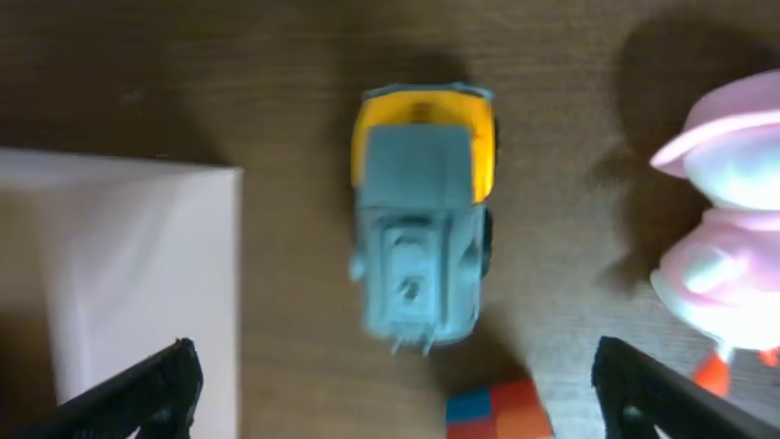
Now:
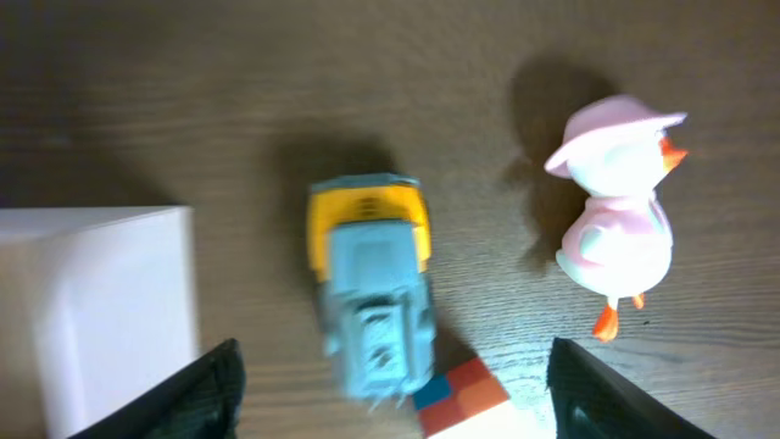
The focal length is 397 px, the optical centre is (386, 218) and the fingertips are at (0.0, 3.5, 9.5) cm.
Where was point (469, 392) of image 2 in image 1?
[512, 416]
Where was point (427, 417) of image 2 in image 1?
[457, 435]
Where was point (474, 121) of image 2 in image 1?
[565, 98]
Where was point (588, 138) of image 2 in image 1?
[717, 127]
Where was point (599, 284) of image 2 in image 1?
[707, 324]
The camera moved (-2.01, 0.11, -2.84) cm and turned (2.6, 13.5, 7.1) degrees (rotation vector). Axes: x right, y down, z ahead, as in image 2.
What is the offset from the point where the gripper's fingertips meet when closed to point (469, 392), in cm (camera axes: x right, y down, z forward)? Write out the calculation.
In image 1: (512, 416)
Lens distortion: small
With the camera's turn undone = (512, 416) rotated by (-2.6, -13.5, -7.1) degrees = (440, 417)
Disparity in x = 440 - 469 = -29 px
Pixels from centre = 440 - 386 = 54 px
Depth = (focal length * move right - pixels from centre * move ahead) / disparity = (397 * (-2.01) - 54 * (-2.84)) / (-29) = (-797.97 - (-153.36)) / (-29) = -644.61 / (-29) = 22.2 cm
Right of the camera = (x - centre x) * depth / focal length = (469 - 386) * 22.2 / 397 = 4.6 cm
Down from the camera = (y - centre y) * depth / focal length = (392 - 218) * 22.2 / 397 = 9.7 cm
Offset = (right, down, depth) - fingertips = (4.6, 9.7, 22.2) - (0.0, 3.5, 9.5) = (4.6, 6.2, 12.7) cm
Between the fingers? no
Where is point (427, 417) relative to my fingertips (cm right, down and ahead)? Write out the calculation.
In image 1: (457, 435)
Lens distortion: small
With the camera's turn undone = (457, 435) rotated by (-2.6, -13.5, -7.1) degrees = (391, 449)
Disparity in x = 391 - 427 = -36 px
Pixels from centre = 391 - 386 = 5 px
Depth = (focal length * move right - pixels from centre * move ahead) / disparity = (397 * (-2.01) - 5 * (-2.84)) / (-36) = (-797.97 - (-14.2)) / (-36) = -783.77 / (-36) = 21.8 cm
Right of the camera = (x - centre x) * depth / focal length = (427 - 386) * 21.8 / 397 = 2.3 cm
Down from the camera = (y - centre y) * depth / focal length = (417 - 218) * 21.8 / 397 = 10.9 cm
Offset = (right, down, depth) - fingertips = (2.3, 10.9, 21.8) - (0.0, 3.5, 9.5) = (2.3, 7.4, 12.3) cm
Between the fingers? no
